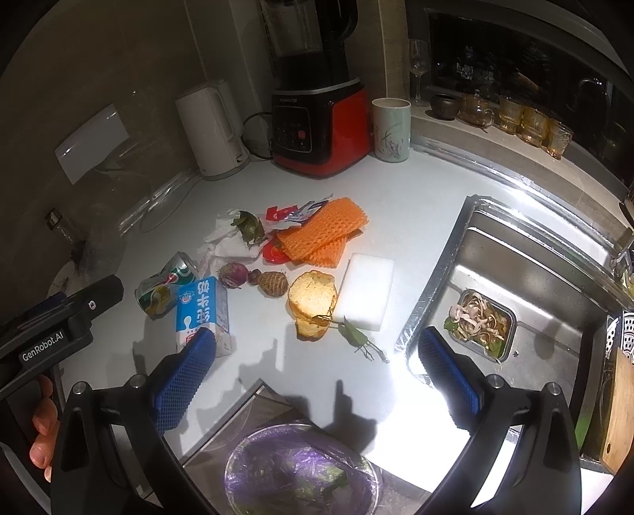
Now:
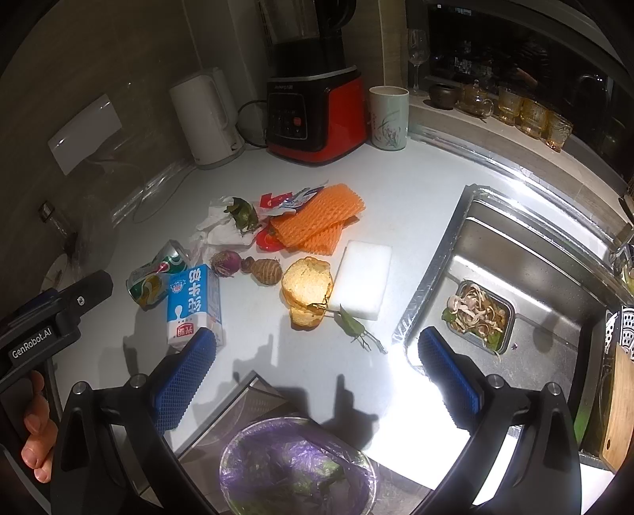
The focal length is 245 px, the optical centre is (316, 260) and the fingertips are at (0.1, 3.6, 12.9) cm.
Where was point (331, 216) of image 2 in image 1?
[335, 229]
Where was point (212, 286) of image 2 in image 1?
[221, 297]
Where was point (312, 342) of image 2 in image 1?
[317, 352]
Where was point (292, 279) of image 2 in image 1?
[298, 291]
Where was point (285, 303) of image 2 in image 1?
[291, 314]
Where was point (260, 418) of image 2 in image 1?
[265, 425]
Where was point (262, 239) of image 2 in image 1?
[268, 252]
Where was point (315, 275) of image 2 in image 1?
[320, 288]
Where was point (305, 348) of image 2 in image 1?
[310, 358]
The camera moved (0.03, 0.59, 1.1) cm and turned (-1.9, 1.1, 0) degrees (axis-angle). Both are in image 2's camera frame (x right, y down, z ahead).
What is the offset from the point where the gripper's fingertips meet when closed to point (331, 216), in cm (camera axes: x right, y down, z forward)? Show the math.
Same point in image 1: (335, 229)
Lens distortion: small
With the camera's turn undone = (335, 229) rotated by (1.9, -1.1, 0) degrees = (330, 221)
Disparity in y = 221 - 216 = 5 px, too small to triangulate
Estimated depth ≈ 32.9 cm
Right of the camera ≈ 2.0 cm
Down from the camera ≈ -6.1 cm
Offset = (right, down, depth) - fingertips = (2.0, -6.1, 32.9) - (0.1, 3.6, 12.9) = (1.9, -9.7, 20.0) cm
Is that point where the fingertips would close? no
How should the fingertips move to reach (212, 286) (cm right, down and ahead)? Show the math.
Same point in image 1: (221, 297)
Lens distortion: small
With the camera's turn undone = (221, 297) rotated by (1.9, -1.1, 0) degrees = (216, 289)
Disparity in x = 216 - 212 = 4 px, too small to triangulate
Estimated depth ≈ 30.9 cm
Right of the camera ≈ -14.0 cm
Down from the camera ≈ 3.4 cm
Offset = (right, down, depth) - fingertips = (-14.0, 3.4, 30.9) - (0.1, 3.6, 12.9) = (-14.1, -0.2, 18.0) cm
Is that point where the fingertips would close? no
